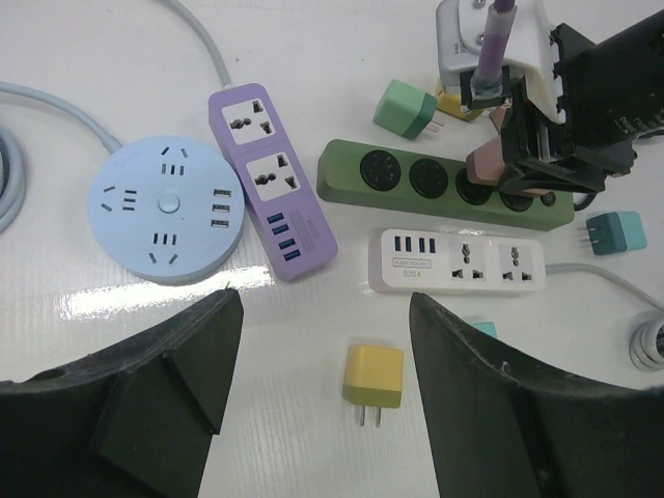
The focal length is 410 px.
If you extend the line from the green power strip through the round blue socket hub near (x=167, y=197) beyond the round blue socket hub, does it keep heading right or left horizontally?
Left

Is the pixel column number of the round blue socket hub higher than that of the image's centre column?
No

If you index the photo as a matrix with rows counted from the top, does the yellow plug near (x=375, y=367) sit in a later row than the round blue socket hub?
Yes

